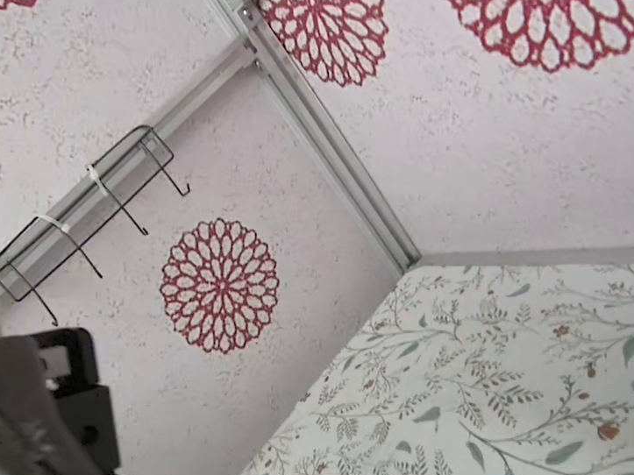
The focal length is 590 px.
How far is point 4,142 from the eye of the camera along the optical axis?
2.162ft

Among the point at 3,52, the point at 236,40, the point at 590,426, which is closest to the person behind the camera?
the point at 590,426

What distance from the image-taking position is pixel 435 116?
0.707 metres

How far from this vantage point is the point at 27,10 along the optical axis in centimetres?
68.1

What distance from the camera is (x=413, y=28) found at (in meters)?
0.648

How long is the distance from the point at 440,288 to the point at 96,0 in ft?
1.757

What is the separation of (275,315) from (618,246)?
0.418 metres

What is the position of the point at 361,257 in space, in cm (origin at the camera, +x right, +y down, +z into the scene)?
(6.2, 3.3, 89.2)

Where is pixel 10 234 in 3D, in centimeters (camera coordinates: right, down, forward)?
(-35.8, -0.2, 65.5)

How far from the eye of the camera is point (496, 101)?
633 mm

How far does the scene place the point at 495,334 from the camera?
625 millimetres

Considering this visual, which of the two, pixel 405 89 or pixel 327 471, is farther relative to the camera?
pixel 405 89

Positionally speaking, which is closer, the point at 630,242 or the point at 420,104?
the point at 630,242

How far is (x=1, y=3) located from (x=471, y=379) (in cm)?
64.1

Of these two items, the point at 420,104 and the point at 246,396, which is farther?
the point at 246,396

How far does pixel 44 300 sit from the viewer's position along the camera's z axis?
667 mm

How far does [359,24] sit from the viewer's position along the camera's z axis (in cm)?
69.1

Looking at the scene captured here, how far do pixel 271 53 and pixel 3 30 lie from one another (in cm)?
32.6

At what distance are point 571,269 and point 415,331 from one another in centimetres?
18.2

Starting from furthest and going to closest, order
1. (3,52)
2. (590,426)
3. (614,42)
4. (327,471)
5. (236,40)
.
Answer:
(236,40) → (3,52) → (327,471) → (614,42) → (590,426)

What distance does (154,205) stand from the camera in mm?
740

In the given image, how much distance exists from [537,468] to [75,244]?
52.5 cm

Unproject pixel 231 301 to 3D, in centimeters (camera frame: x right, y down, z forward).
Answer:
(-11.9, 8.6, 78.9)
